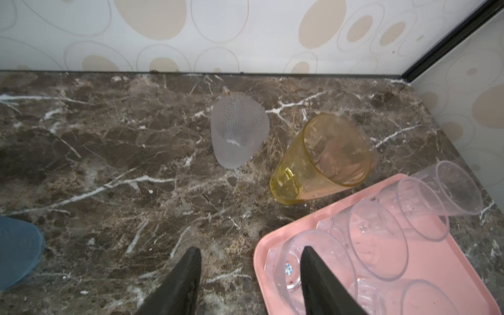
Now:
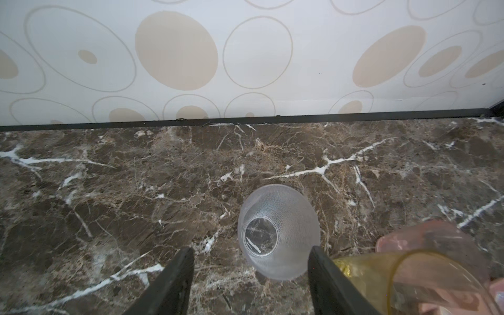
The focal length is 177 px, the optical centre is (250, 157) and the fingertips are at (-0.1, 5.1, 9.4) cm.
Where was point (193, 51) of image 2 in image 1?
out of view
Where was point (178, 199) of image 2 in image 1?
[158, 130]
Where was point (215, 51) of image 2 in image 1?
[184, 1]
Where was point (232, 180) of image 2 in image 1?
[205, 117]
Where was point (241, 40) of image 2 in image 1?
out of view
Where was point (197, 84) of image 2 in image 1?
[168, 34]
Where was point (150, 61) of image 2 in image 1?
[124, 5]
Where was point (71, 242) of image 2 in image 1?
[61, 161]
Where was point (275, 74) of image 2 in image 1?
[236, 30]
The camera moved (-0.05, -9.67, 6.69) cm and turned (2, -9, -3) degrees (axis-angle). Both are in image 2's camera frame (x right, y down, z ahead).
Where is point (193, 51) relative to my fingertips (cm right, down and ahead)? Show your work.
Match in image 1: out of view, so can't triangulate
Estimated depth ≈ 24.0 cm
Right of the camera ≈ -7.6 cm
Down from the camera ≈ -13.5 cm
Offset = (right, down, depth) - fingertips = (-7.6, -13.5, 24.0) - (-0.1, 5.1, 9.4) = (-7.5, -18.6, 14.6) cm
Would closing now pinch that exact spot? no
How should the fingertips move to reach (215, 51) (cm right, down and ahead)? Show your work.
Match in image 1: (184, 1)
Lens distortion: small, but non-square pixels can throw off triangulation
Estimated depth ≈ 24.5 cm
Right of the camera ≈ -4.7 cm
Down from the camera ≈ -13.8 cm
Offset = (right, down, depth) - fingertips = (-4.7, -13.8, 24.5) - (-0.1, 5.1, 9.4) = (-4.6, -18.9, 15.1) cm
Would closing now pinch that exact spot? no
